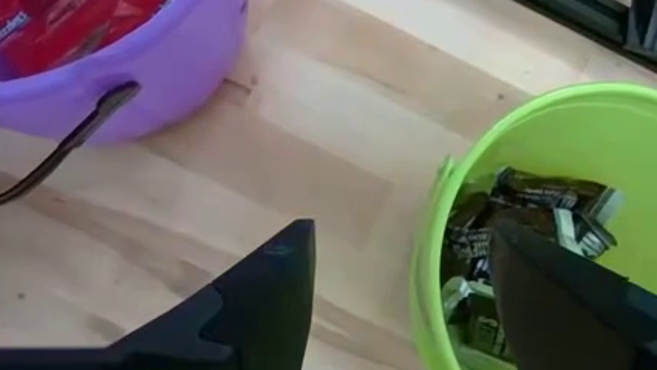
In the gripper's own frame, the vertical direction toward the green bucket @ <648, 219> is down.
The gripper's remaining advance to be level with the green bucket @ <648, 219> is 0.131 m.
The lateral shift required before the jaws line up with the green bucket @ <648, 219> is 0.132 m to the right.
